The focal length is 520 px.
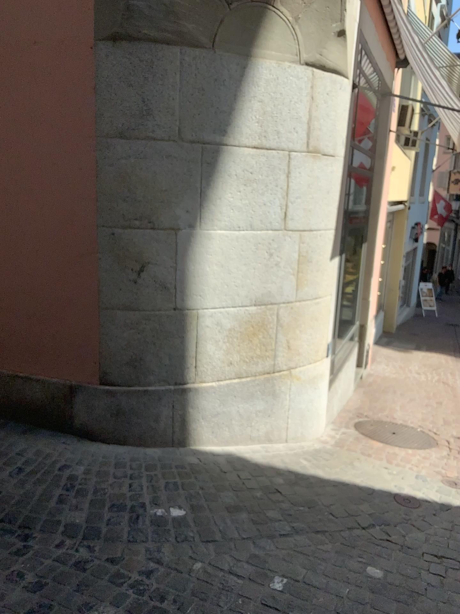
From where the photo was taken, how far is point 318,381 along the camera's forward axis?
4016 mm

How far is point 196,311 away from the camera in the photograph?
3309 millimetres

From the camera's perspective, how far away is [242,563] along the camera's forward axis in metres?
2.43

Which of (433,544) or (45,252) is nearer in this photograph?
(433,544)

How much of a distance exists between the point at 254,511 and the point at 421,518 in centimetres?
101

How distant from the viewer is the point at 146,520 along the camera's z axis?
106 inches

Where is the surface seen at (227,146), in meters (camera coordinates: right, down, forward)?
(-0.02, -0.97, 3.15)

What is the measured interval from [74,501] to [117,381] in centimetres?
78

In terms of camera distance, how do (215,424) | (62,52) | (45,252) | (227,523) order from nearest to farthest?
1. (227,523)
2. (62,52)
3. (45,252)
4. (215,424)

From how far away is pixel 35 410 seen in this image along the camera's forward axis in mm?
3492

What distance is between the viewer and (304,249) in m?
3.62

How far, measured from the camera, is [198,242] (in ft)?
10.5

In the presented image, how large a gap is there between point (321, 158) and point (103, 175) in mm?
1474

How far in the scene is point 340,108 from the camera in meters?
3.55

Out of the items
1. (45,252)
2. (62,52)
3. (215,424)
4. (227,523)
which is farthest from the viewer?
(215,424)

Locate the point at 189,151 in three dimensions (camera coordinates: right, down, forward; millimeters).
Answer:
(-248, -915, 3070)

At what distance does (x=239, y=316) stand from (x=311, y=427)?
3.94 feet

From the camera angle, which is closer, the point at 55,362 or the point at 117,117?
the point at 117,117

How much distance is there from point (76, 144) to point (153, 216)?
2.00 ft

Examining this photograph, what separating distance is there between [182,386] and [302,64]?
2195mm

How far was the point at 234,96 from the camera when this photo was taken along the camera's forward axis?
310cm

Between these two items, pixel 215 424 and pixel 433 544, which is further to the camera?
pixel 215 424

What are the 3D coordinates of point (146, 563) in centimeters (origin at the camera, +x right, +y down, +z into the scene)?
(-39, 119, 238)
